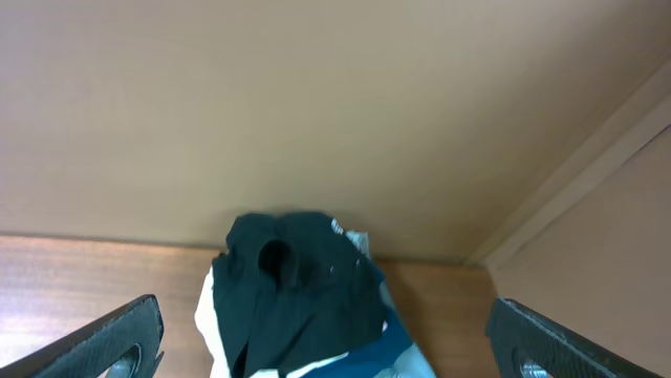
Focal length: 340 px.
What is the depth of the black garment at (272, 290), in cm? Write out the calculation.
True size ≈ 21.5 cm
Endpoints: (215, 306), (371, 265)
Apparent size = √((371 − 215)² + (306 − 265)²) = 161 px
Distance = focal length × true size ÷ apparent size = 340 × 21.5 ÷ 161 = 45.4 cm
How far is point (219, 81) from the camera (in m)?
0.371
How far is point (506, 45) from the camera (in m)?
0.357
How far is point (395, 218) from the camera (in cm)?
59.3
